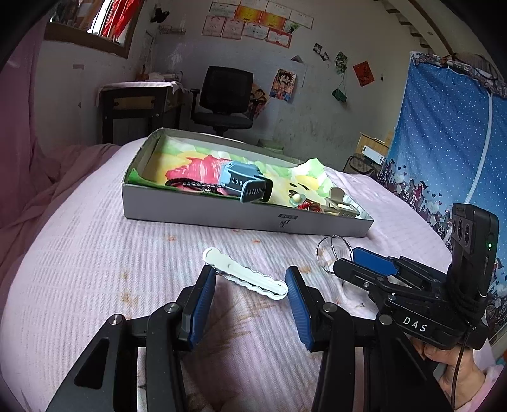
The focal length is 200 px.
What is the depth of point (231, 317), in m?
0.106
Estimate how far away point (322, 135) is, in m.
2.232
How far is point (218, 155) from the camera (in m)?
0.365
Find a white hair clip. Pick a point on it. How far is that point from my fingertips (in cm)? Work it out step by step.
Where the fingertips would meet: at (250, 271), depth ≈ 13.1 cm
White hair clip: at (246, 276), depth ≈ 12.5 cm
Forward = object depth − fingertip depth = 12.5 − 13.1 = -0.6 cm
Right of the fingertips ≈ -0.2 cm
Down from the fingertips ≈ 0.2 cm
Straight-line distance = √(forward² + right² + down²) = √((-0.6)² + (-0.2)² + 0.2²) = 0.7 cm
